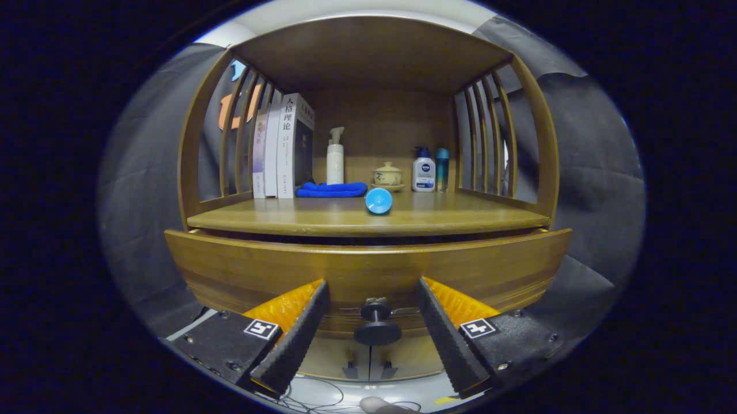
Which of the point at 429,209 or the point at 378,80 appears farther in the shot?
the point at 378,80

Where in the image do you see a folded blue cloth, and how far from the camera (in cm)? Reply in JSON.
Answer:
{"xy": [332, 190], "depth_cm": 38.5}

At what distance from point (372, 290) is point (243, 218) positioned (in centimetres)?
16.5

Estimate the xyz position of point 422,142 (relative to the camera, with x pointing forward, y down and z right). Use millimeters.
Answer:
(512, -231, 146)

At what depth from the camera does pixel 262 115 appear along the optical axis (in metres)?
0.33

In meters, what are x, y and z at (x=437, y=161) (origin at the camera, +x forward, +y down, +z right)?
(0.493, -0.155, 0.183)

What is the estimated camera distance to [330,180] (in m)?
0.48

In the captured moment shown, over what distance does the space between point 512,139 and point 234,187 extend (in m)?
0.57

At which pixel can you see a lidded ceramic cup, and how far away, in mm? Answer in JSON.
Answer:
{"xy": [387, 173], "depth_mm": 450}

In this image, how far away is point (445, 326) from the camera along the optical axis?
0.242 feet

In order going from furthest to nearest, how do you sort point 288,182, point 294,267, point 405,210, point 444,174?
point 444,174, point 288,182, point 405,210, point 294,267

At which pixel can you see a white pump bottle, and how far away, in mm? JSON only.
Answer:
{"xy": [335, 158], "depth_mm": 477}

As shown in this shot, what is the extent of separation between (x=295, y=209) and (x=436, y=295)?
0.21m

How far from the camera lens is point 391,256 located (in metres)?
0.13

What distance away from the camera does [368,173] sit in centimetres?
52.9

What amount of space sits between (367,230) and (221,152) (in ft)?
1.09

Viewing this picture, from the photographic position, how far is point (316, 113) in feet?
1.59

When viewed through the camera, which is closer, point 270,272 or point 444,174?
point 270,272

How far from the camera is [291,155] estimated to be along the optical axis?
1.167 ft

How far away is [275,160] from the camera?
1.163 ft
